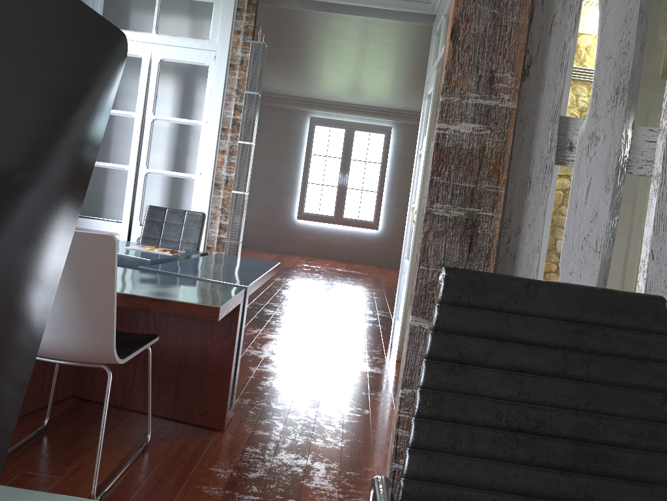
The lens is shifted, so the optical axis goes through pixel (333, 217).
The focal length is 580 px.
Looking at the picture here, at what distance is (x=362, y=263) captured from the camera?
1116 centimetres

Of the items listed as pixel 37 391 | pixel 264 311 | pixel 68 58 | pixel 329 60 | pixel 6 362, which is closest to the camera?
pixel 68 58

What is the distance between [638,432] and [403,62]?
6805 millimetres

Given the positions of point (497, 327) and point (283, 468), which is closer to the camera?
point (497, 327)

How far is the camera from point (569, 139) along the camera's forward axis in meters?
1.40

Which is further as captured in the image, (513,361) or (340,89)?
(340,89)

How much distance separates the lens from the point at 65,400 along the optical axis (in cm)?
277

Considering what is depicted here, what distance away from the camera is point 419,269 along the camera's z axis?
4.46ft

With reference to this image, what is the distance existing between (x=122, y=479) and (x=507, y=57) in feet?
6.39

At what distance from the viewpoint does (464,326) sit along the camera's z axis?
106 centimetres

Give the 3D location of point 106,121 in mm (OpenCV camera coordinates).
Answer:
(-163, -69, 415)

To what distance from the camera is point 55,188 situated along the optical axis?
1.14 ft

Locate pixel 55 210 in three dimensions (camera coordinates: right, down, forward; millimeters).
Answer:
(-173, -5, 359)

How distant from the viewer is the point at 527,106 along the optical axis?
1.38 meters

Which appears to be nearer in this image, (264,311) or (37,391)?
(37,391)

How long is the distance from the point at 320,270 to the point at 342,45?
370cm

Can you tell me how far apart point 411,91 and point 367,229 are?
10.1 feet

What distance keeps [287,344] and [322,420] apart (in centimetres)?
146

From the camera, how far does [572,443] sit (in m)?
1.01

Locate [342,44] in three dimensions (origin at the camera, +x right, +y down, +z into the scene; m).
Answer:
(0.11, -2.09, 6.92)

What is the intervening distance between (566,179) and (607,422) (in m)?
4.14

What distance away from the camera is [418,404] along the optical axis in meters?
1.03

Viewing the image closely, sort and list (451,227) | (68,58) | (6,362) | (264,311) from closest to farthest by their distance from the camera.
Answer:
1. (68,58)
2. (6,362)
3. (451,227)
4. (264,311)
